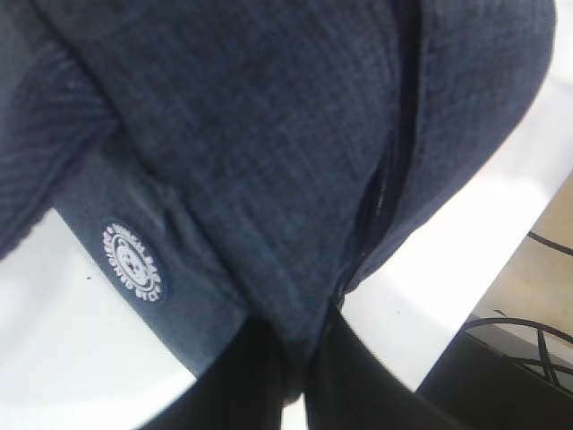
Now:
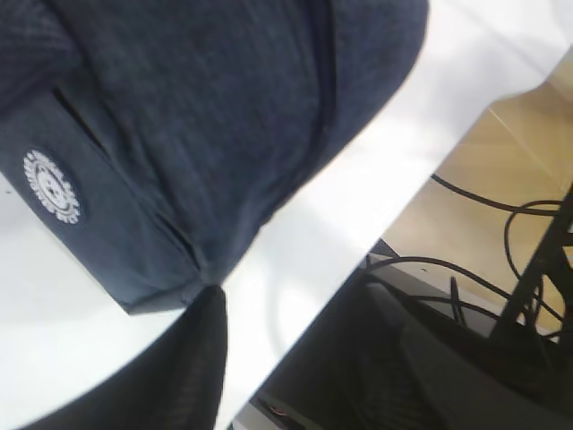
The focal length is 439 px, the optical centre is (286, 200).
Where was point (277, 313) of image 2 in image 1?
hidden
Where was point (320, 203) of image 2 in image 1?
[401, 261]
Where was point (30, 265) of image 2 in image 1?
[108, 337]
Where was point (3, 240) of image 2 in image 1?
[81, 311]
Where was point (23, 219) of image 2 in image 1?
[101, 289]
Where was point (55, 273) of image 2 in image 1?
[132, 345]
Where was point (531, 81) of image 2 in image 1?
out of view
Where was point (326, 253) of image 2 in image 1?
[410, 317]
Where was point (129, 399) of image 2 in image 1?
on the gripper
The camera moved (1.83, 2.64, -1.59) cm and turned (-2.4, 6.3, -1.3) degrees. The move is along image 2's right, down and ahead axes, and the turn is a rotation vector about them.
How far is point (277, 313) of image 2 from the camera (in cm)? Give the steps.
Match in image 1: hidden, so can't triangulate
Depth ≈ 29.3 cm
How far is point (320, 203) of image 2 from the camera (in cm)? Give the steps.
Match in image 1: (401, 261)
Lens distortion: small
Corrected for the turn = (401, 261) rotated by (2.4, -6.3, 1.3) degrees = (349, 243)
Parallax in y = 243 − 203 = 40 px
Pixels from centre = 243 − 200 = 43 px
Depth = (focal length × move down − pixels from centre × move ahead) / parallax = (439 × 2.64 − 43 × (-1.59)) / 40 = (1158.96 − (-68.37)) / 40 = 1227.33 / 40 = 30.7 cm
